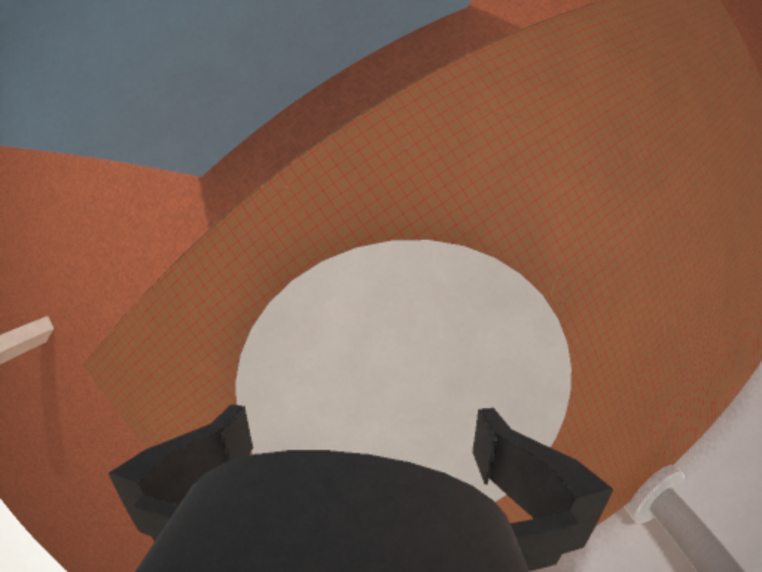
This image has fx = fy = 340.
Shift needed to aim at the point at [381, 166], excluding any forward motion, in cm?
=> 0.8 centimeters right; 12.1 centimeters up
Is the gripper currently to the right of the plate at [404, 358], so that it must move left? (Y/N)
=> N
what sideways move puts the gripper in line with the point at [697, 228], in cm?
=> 30.9 centimeters right
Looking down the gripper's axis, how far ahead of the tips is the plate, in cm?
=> 10.4 centimeters
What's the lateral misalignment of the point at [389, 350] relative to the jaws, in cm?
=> 1.3 centimeters right
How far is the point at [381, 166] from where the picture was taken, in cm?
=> 20.7 centimeters
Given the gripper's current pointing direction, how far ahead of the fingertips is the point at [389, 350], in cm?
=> 10.3 centimeters
